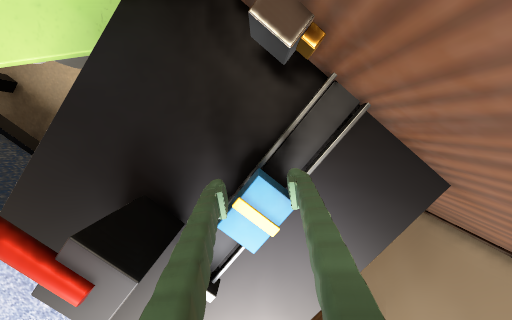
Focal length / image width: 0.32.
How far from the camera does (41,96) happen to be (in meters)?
1.001

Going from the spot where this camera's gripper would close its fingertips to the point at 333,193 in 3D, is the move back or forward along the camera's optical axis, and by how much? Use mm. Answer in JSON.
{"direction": "forward", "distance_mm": 62}

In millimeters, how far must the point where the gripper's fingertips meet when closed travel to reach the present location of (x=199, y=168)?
113

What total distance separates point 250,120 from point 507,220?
39.9cm

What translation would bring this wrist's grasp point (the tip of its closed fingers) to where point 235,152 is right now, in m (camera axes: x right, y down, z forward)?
(-0.034, -0.050, 0.054)

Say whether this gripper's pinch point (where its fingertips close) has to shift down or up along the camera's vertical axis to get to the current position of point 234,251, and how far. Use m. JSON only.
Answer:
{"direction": "down", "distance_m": 0.115}

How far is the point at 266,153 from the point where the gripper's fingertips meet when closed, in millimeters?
64

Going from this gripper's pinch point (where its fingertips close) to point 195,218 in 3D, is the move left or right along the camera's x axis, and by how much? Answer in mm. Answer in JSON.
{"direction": "left", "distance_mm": 50}

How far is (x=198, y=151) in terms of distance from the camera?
0.936 ft

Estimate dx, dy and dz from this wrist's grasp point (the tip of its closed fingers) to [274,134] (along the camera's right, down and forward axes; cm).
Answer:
(2.7, -7.8, 4.8)

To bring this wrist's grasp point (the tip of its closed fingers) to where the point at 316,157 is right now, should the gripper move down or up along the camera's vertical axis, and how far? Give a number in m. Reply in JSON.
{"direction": "up", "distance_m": 0.042}

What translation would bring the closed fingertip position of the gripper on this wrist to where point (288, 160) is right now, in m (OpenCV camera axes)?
(0.049, -0.038, 0.046)

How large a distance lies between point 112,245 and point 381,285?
0.694m

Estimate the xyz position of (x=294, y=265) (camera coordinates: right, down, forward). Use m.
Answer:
(0.068, 0.186, 0.316)

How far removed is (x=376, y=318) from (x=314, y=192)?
0.350 ft

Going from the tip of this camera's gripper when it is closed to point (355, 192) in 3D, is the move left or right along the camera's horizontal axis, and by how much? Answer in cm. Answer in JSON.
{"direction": "right", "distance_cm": 16.0}

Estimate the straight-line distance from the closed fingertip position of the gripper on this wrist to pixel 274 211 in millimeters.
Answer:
35

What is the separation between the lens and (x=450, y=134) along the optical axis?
189 millimetres

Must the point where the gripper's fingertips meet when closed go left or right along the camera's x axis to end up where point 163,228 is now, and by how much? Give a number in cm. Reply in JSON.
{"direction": "left", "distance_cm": 14.0}

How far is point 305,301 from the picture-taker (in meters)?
0.329
